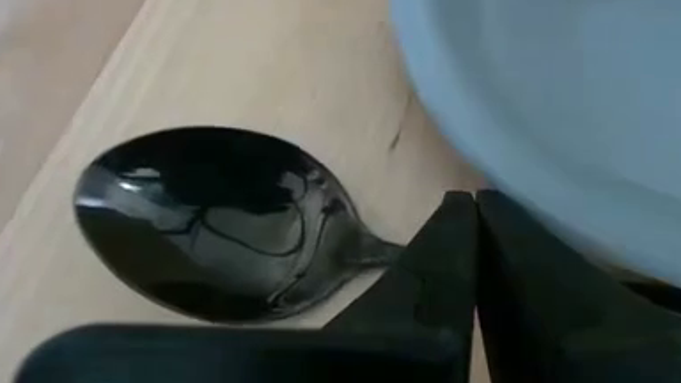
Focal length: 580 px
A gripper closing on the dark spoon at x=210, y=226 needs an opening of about 4.8 centimetres.
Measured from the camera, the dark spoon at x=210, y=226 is 11.2 centimetres away.
